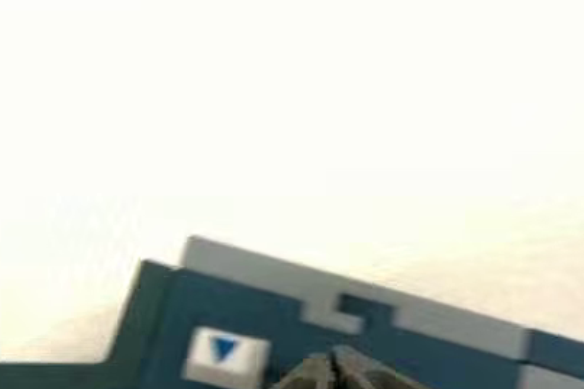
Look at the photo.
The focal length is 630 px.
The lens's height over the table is twenty-six centimetres.
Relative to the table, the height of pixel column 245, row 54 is zero centimetres.
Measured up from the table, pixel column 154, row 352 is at nine centimetres.
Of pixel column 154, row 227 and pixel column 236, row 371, pixel column 236, row 371 is higher.
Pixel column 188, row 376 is nine centimetres above the table.
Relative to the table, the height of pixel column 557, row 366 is nine centimetres.
